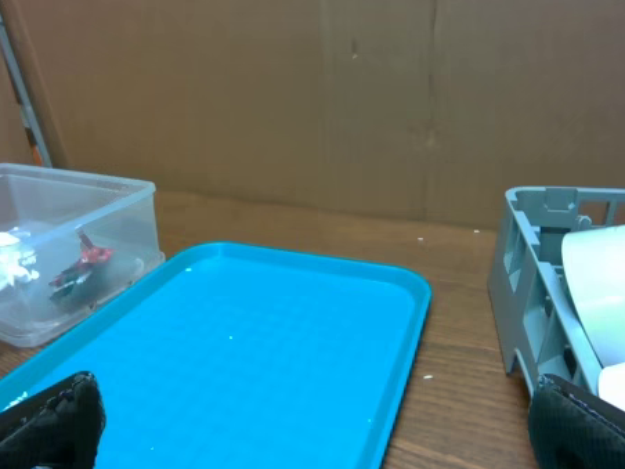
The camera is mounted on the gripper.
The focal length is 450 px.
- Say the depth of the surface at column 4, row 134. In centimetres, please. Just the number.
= 94.8
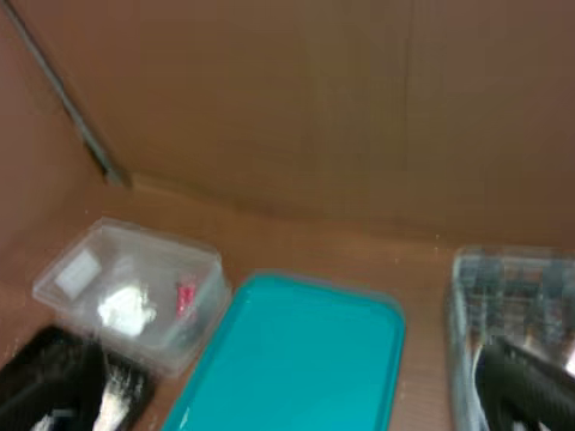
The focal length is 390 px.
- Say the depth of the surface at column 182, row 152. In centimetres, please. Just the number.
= 89.1
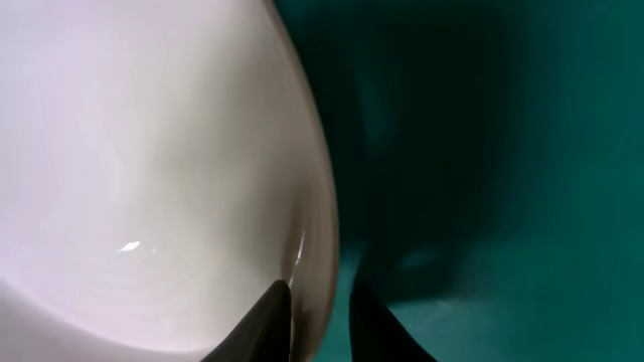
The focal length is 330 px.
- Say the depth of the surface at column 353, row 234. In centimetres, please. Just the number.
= 9.2
